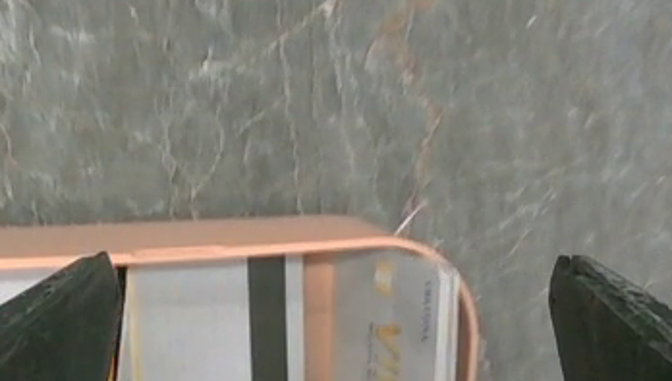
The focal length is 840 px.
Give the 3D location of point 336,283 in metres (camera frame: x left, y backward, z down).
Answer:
(0.000, -0.279, 0.031)

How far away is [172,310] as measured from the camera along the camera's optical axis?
245 millimetres

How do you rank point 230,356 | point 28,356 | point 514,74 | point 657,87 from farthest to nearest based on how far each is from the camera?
point 657,87
point 514,74
point 230,356
point 28,356

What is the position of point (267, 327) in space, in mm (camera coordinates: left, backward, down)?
(21, -262, 43)

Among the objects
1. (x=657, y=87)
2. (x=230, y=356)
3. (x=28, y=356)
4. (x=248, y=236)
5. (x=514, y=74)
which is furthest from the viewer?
(x=657, y=87)

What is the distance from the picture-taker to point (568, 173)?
1.050 feet

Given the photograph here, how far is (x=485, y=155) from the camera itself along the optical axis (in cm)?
30.3

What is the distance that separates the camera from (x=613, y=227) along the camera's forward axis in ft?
1.095

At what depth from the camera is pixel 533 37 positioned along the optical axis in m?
0.302

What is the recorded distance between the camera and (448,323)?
9.41 inches

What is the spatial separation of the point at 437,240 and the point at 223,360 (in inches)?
3.56

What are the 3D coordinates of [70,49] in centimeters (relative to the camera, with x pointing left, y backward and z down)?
(7.6, -23.9, -4.1)

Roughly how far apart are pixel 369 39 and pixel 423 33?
2.0 centimetres

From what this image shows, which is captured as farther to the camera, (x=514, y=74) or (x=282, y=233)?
(x=514, y=74)

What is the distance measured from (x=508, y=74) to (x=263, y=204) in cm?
10.2

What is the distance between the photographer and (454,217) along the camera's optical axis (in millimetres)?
302

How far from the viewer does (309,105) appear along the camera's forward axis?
272 millimetres

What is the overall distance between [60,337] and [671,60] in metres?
0.283

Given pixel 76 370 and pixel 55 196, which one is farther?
pixel 55 196

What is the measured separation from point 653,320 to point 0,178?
0.191 meters

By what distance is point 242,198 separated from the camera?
269 millimetres

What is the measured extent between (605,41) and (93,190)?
195mm

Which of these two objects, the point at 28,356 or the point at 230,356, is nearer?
the point at 28,356
